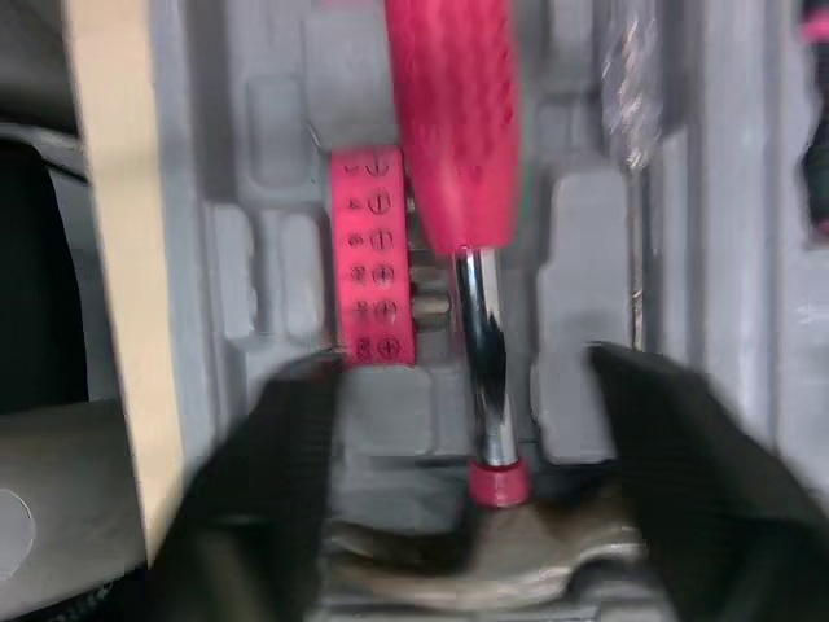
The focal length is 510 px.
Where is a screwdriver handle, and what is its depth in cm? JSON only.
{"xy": [454, 48], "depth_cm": 9.2}
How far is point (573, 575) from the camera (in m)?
0.11
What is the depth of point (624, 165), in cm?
11.3
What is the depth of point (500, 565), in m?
0.11
